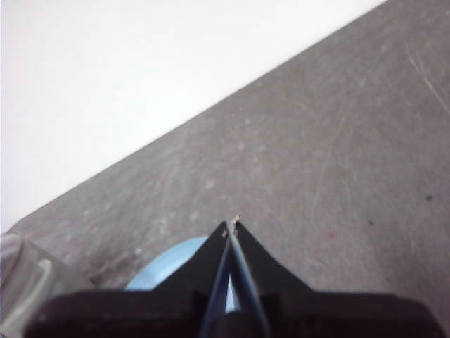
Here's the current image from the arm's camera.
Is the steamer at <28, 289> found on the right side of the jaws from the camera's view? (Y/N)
N
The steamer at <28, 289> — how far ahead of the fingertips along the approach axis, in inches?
5.1
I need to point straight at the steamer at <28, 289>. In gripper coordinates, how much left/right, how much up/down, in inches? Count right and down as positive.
-7.7, 5.8
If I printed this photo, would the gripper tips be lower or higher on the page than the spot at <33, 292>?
higher
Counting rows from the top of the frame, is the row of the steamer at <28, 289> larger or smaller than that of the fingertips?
larger
